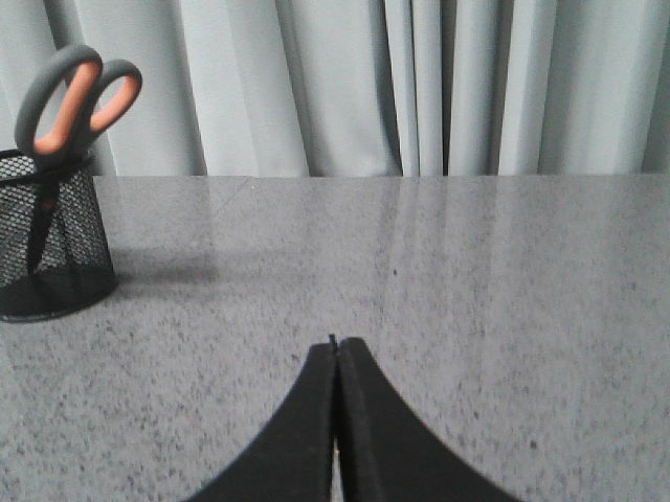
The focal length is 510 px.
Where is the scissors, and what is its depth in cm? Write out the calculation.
Pixel: (80, 124)
Edge pixels: (24, 153), (111, 60)
Size in the image = √((111 − 24)² + (153 − 60)²) = 127 px
Physical size ≈ 7.0 cm
Distance from the camera = focal length × physical size / size in the image = 510 × 7.0 / 127 = 28.1 cm
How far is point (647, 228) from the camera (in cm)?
42.8
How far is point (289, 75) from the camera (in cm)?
59.1
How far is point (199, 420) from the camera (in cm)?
24.3
